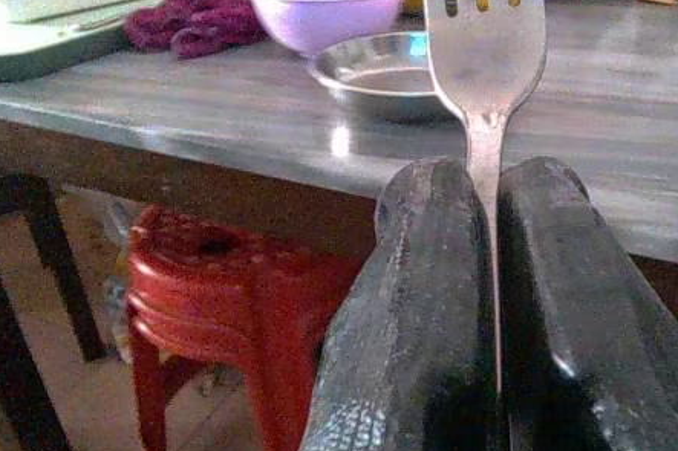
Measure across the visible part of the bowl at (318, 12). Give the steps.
Actual size ≈ 12.6 cm
Opposite edges: (259, 19), (400, 3)
Apparent size = √((400 - 259)² + (19 - 3)²) = 142 px
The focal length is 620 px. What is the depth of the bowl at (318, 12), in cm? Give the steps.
Depth = focal length × actual size / apparent size = 620 × 12.6 / 142 = 55.0 cm
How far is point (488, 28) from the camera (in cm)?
12.0
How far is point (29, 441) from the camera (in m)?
0.915
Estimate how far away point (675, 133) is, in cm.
41.4
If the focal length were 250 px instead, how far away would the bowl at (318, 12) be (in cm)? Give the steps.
Depth = focal length × actual size / apparent size = 250 × 12.6 / 142 = 22.2 cm
